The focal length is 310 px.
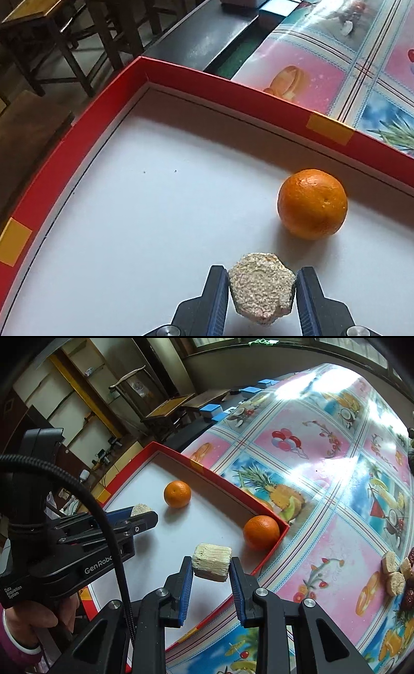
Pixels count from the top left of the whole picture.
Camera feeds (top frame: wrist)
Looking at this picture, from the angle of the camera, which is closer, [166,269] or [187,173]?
[166,269]

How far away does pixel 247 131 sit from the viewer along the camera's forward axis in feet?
0.599

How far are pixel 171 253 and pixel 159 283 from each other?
1.7 centimetres

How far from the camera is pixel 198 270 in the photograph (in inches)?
5.72

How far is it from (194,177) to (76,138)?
0.238 ft

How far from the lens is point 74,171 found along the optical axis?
17.4 centimetres

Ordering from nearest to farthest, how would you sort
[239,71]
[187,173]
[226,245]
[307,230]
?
1. [307,230]
2. [226,245]
3. [187,173]
4. [239,71]

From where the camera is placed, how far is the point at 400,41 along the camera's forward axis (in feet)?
0.656

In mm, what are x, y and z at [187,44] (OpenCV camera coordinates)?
(-19, -102, 242)

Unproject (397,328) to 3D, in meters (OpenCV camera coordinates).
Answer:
(0.093, 0.080, 0.117)

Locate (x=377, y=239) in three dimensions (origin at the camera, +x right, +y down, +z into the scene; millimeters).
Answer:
(89, 37, 142)

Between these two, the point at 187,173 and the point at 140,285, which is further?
the point at 187,173

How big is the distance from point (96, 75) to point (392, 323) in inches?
59.95

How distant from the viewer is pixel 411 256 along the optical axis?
135 mm

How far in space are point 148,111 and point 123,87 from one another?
0.92 inches

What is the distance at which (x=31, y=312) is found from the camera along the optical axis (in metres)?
0.143

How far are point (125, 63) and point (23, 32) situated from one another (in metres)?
0.537

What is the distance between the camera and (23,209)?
14.6 cm

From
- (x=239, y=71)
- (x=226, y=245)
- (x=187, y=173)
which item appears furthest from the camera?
(x=239, y=71)

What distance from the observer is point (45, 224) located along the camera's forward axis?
0.162 m

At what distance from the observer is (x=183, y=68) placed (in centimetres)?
17.8

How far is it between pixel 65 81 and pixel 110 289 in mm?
1439
